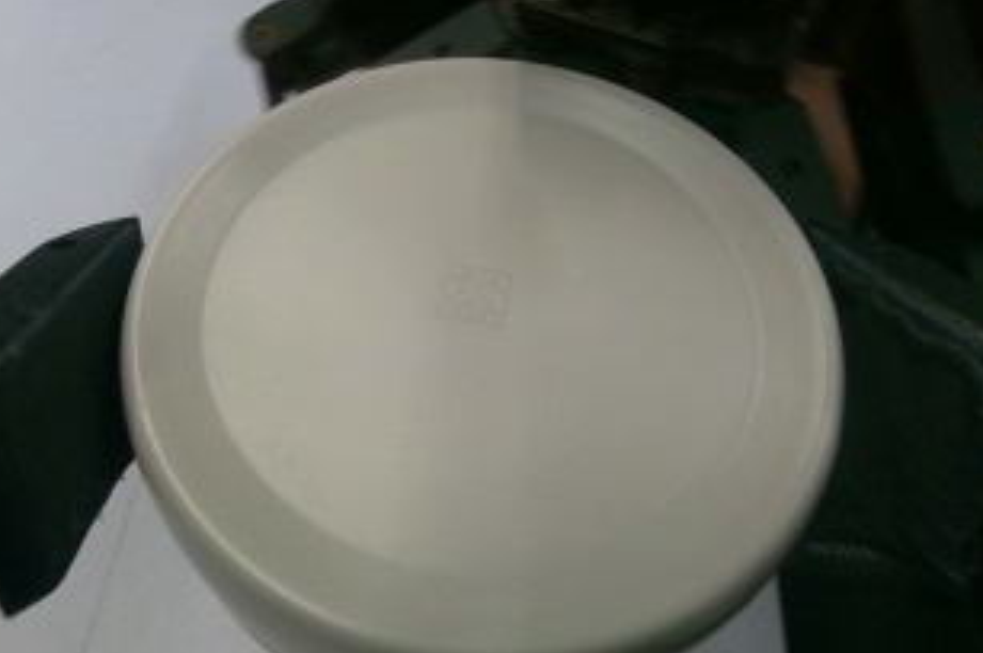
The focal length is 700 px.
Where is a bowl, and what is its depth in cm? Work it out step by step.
Location: (481, 369)
Edges: (123, 380), (840, 380)
Size in the image = 840 - 123 = 717 px
Real size ≈ 7.9 cm
Distance from the camera = focal length · real size / size in the image = 700 · 7.9 / 717 = 7.7 cm
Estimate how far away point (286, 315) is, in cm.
8.1
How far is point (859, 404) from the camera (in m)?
0.083
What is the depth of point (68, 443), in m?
0.076
